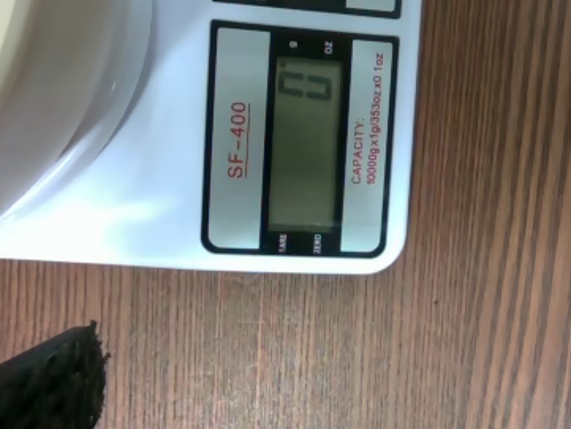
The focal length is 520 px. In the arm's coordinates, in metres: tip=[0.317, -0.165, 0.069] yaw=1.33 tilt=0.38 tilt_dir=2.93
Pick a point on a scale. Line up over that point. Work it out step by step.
Scale: pixel (245, 178)
Where the gripper would land: (353, 272)
Gap right in the picture ≈ -0.032 m
Gap up in the picture ≈ 0.029 m
Picture right, in the arm's axes = (cos(yaw), sin(yaw)) = (cos(1.33), sin(1.33)) = (0.238, 0.971)
Picture up, in the arm's axes = (-sin(yaw), cos(yaw)) = (-0.971, 0.238)
Move = gap right × picture right + gap up × picture up = -0.032 × (0.238, 0.971) + 0.029 × (-0.971, 0.238) = (-0.036, -0.024) m
Target = tip + move = (0.317, -0.165) + (-0.036, -0.024) = (0.281, -0.189) m
Distance to move = √((-0.036)² + (-0.024)²) = 0.043 m
Lined up already (within 0.02 m)? 0.043 ≥ 0.02, so no
